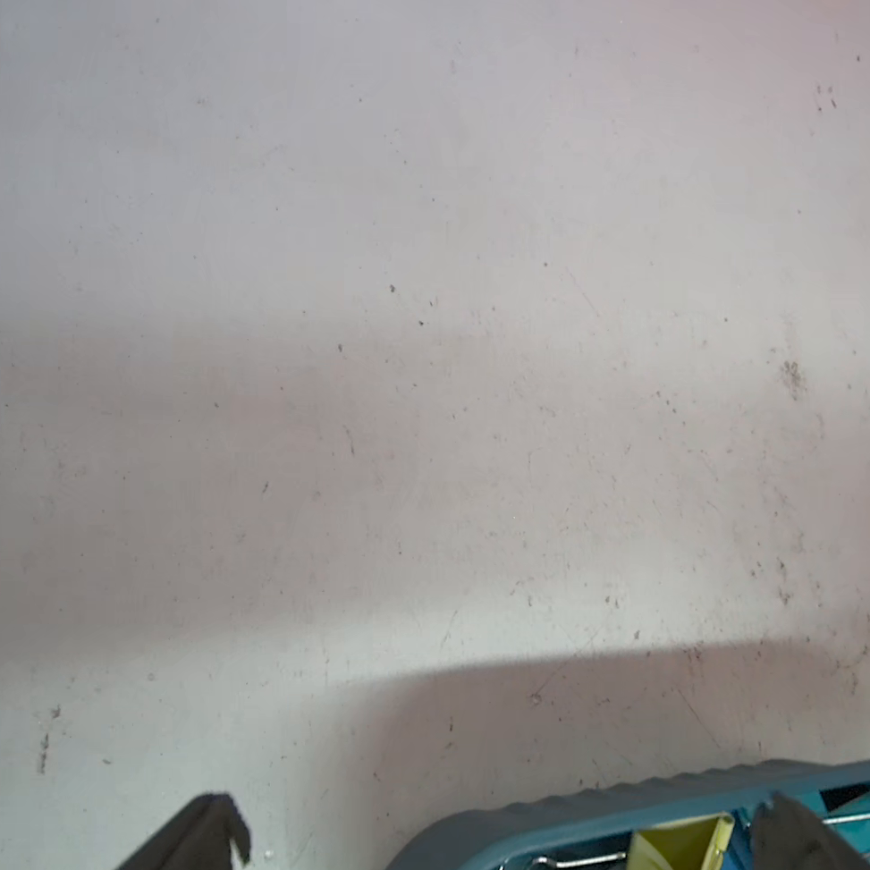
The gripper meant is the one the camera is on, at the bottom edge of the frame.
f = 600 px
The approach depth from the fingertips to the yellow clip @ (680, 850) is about 6.4cm.
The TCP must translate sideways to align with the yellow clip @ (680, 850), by 6.3cm right.
